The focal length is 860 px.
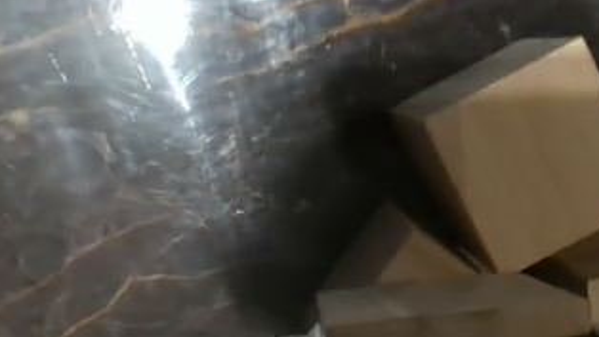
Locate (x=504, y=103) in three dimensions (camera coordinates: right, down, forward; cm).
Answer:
(6.6, -2.1, 27.8)

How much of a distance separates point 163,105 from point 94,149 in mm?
31

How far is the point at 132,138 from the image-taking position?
1.076ft

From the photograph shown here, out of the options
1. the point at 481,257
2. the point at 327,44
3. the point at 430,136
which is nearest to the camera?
the point at 430,136

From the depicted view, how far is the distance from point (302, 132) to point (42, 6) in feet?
0.35

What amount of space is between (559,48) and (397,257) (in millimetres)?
85

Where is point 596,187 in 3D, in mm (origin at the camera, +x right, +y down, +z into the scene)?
(97, 6, 284)

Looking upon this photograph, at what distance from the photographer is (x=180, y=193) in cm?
33.2

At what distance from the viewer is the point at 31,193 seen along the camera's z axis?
0.33 meters

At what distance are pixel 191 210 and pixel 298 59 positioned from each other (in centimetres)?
7.1

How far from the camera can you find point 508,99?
27.8cm

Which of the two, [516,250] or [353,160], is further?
[353,160]

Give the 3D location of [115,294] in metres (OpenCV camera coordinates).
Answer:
(-0.071, 0.049, 0.337)

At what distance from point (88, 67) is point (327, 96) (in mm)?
90

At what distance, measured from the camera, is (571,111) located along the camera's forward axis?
0.28 m

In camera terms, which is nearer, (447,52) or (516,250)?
(516,250)

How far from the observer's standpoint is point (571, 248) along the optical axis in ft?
1.06

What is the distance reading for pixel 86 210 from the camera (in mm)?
331

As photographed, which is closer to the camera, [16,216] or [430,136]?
[430,136]

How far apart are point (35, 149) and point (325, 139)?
0.360 ft

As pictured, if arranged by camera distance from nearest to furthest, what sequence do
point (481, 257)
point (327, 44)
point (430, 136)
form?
point (430, 136) < point (481, 257) < point (327, 44)

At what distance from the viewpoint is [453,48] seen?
33.1 centimetres

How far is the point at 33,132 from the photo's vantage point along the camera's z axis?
12.81 inches
